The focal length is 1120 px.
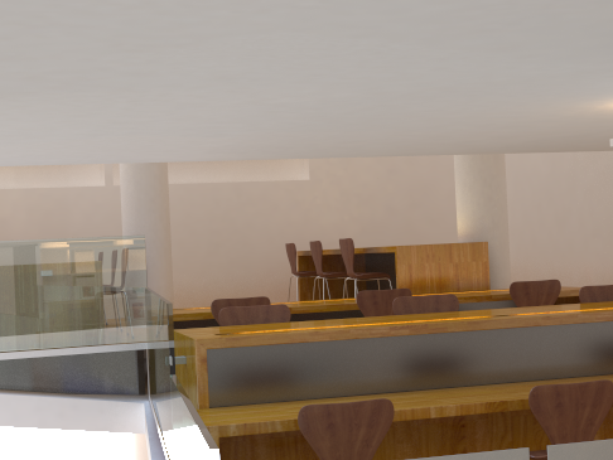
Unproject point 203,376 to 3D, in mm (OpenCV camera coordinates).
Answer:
(-459, 653, 4992)

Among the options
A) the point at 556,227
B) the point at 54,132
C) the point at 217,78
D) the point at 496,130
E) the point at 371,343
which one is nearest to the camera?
the point at 217,78

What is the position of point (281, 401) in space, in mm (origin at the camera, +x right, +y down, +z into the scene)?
(-112, 782, 5091)

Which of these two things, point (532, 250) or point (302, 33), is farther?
point (532, 250)

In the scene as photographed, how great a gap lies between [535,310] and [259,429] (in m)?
1.96

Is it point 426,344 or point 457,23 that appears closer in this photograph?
point 457,23

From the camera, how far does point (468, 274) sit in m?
8.72

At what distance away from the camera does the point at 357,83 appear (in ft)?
5.94

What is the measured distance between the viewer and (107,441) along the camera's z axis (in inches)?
461

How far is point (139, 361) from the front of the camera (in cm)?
828

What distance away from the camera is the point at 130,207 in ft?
32.4

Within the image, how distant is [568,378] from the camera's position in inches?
213

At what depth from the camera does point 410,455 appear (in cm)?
518

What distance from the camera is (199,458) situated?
3372mm

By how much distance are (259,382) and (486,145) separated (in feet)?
7.60

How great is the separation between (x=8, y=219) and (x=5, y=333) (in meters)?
3.86

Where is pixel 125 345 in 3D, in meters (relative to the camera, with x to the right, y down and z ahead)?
(-1.29, 0.83, 8.01)

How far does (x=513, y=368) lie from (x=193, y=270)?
684 cm

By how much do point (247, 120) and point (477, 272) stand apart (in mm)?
6685

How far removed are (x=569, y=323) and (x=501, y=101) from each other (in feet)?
11.6

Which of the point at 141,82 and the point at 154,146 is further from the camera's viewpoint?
the point at 154,146

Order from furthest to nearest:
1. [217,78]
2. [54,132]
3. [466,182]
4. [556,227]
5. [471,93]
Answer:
[556,227], [466,182], [54,132], [471,93], [217,78]

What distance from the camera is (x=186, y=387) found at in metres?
5.33
